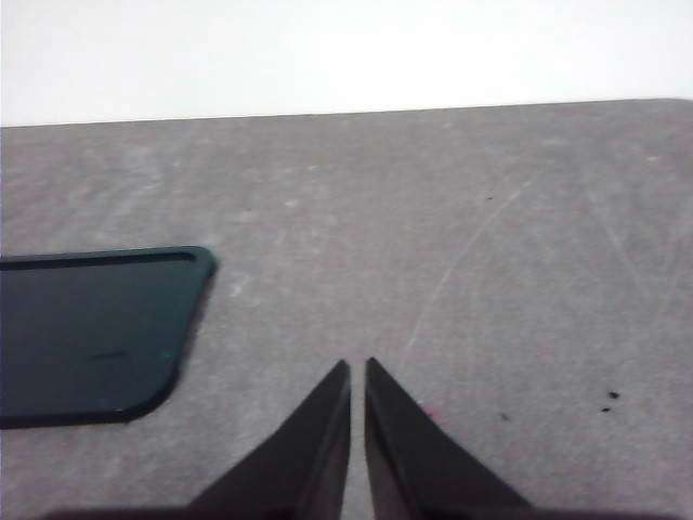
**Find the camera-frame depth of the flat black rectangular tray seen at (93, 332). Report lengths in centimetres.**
31.2 centimetres

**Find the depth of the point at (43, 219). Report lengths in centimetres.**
44.8 centimetres

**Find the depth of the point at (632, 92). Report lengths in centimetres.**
68.5 centimetres

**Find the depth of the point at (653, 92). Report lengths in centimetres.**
68.5 centimetres

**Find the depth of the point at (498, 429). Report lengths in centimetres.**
24.6 centimetres

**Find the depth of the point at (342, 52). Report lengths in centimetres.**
64.6 centimetres

